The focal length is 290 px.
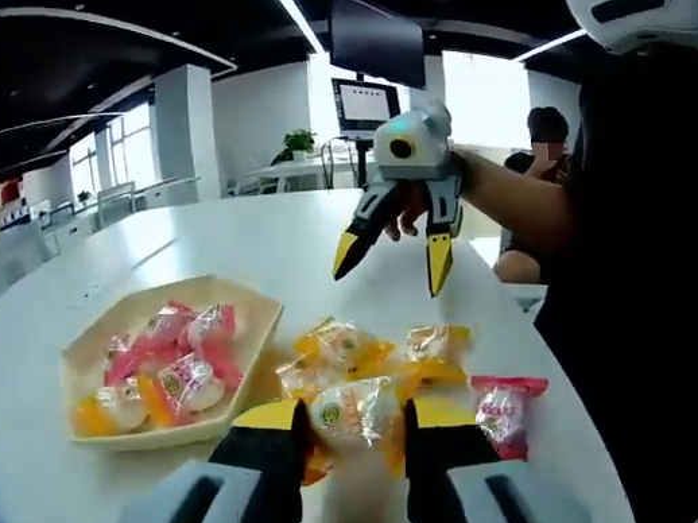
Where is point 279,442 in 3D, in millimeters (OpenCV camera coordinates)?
(-21, 55, 72)

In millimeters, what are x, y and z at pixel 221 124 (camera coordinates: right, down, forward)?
(-2025, -2160, 3798)

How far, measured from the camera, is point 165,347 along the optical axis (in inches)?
7.36

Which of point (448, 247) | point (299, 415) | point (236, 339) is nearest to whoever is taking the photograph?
point (299, 415)

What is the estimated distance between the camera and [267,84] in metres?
3.59

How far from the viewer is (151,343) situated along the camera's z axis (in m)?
0.18

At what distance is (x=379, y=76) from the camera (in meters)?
0.89

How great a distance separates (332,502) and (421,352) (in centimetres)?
10.7

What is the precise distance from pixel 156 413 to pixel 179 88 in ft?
14.12

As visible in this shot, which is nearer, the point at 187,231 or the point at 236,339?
the point at 236,339

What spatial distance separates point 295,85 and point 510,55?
3438 millimetres

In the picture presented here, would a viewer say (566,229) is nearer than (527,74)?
Yes

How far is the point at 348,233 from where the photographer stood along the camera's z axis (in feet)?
0.94

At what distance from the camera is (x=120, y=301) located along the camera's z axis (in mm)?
223

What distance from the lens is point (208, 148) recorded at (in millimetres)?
3451

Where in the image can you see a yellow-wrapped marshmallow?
(352,414)

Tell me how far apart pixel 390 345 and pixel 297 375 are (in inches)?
2.74

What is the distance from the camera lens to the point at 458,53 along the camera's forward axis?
326.9 centimetres
